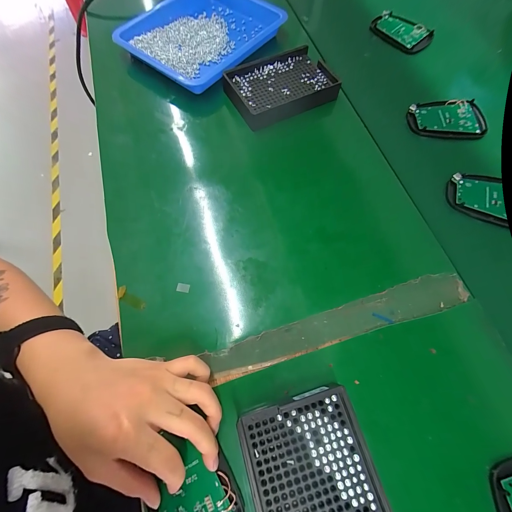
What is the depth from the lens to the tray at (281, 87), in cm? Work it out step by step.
Edges: (232, 104), (327, 67)
Real span across the view ~ 13.9 cm
Apparent span = sqrt((327 - 232)**2 + (104 - 67)**2) = 102 px
Focal length ~ 250 px
Depth = focal length * real span / apparent span = 250 * 13.9 / 102 = 34.1 cm
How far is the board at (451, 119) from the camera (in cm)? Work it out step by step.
Edges: (406, 119), (485, 119)
Real span across the view ~ 10.8 cm
Apparent span = 485 - 406 = 79 px
Depth = focal length * real span / apparent span = 250 * 10.8 / 79 = 34.2 cm
